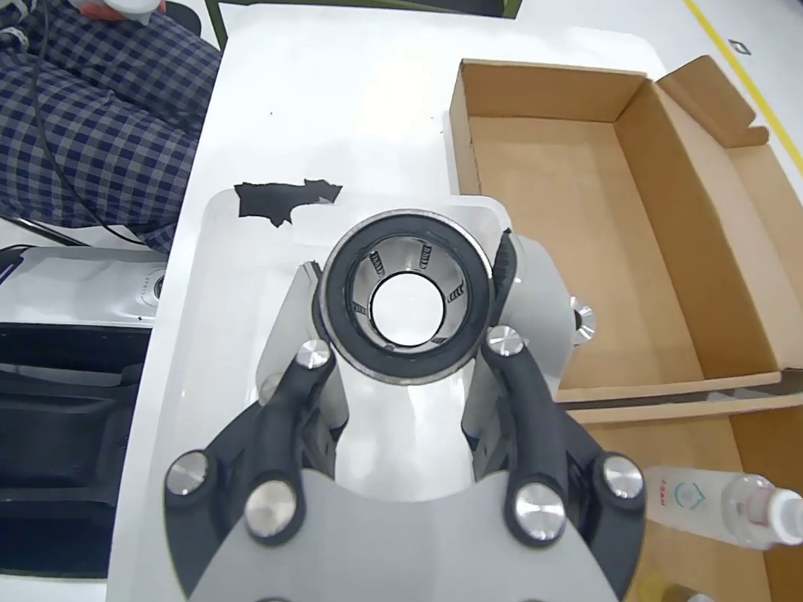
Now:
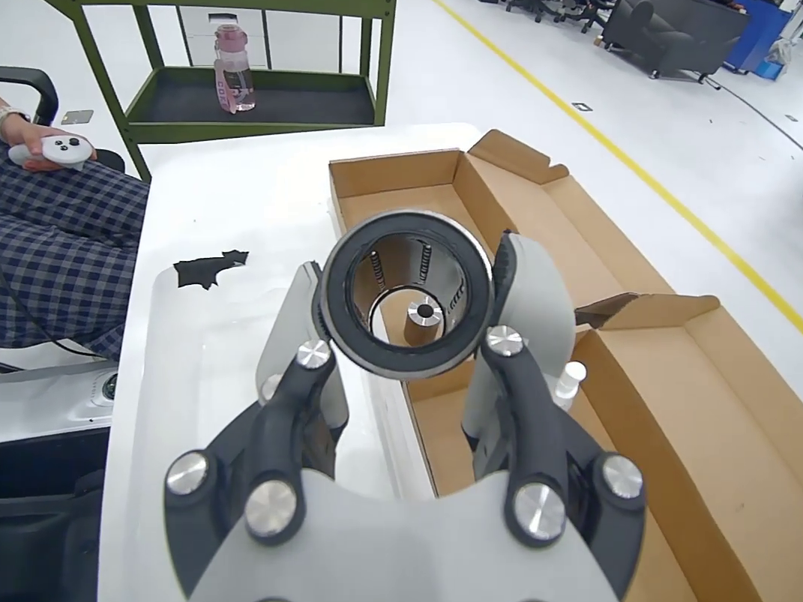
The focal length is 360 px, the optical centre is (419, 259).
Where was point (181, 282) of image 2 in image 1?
[243, 211]
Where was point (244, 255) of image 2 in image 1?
[336, 189]
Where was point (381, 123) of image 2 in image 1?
[511, 17]
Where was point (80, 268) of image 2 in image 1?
[135, 150]
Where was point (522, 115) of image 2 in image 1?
[663, 43]
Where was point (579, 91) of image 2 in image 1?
[739, 27]
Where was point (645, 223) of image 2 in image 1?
hidden
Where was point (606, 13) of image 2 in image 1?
out of view
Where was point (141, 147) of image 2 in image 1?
[221, 6]
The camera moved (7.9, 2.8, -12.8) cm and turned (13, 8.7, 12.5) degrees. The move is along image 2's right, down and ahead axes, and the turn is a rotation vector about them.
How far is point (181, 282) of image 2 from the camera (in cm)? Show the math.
Match in image 1: (243, 211)
Lens distortion: small
Without the rotation = (243, 211) rotated by (-13, -8.7, -12.5) degrees = (170, 342)
Parallax in y = 342 - 282 = 60 px
Pixels from centre = 342 - 259 = 83 px
Depth = (focal length × move down - pixels from centre × move ahead) / parallax = (360 × 2.8 - 83 × (-12.8)) / 60 = (1008 - (-1062.4)) / 60 = 2070.4 / 60 = 34.5 cm
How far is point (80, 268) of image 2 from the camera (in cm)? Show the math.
Match in image 1: (135, 150)
Lens distortion: too large to triangulate
Depth ≈ 49.8 cm
